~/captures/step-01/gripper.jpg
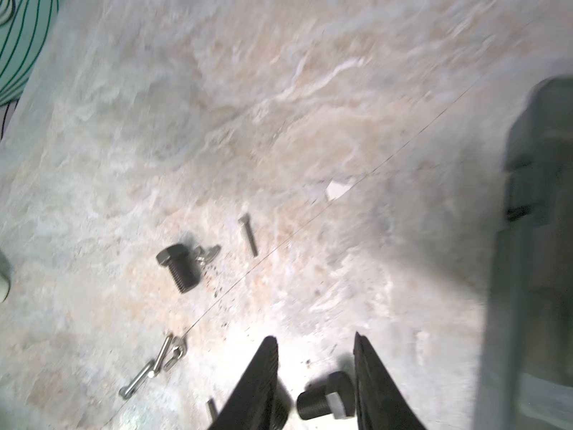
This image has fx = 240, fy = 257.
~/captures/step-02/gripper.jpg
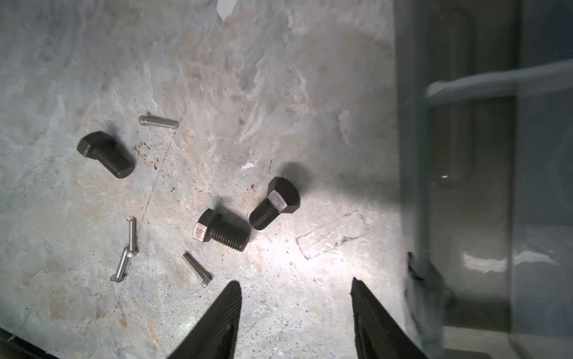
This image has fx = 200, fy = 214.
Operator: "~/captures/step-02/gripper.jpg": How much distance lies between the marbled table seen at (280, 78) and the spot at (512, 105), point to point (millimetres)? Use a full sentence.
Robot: The marbled table seen at (280, 78) and the spot at (512, 105) sit about 141 mm from each other.
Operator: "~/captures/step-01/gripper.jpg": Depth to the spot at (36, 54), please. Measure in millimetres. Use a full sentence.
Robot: Seen from the camera, the spot at (36, 54) lies at a depth of 423 mm.
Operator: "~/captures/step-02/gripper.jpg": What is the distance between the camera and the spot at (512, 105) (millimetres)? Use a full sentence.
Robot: Along the camera's viewing axis, the spot at (512, 105) is 114 mm out.
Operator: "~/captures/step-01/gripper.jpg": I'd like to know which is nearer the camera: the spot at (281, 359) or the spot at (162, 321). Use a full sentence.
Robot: Out of the spot at (281, 359) and the spot at (162, 321), closest to the camera is the spot at (281, 359).
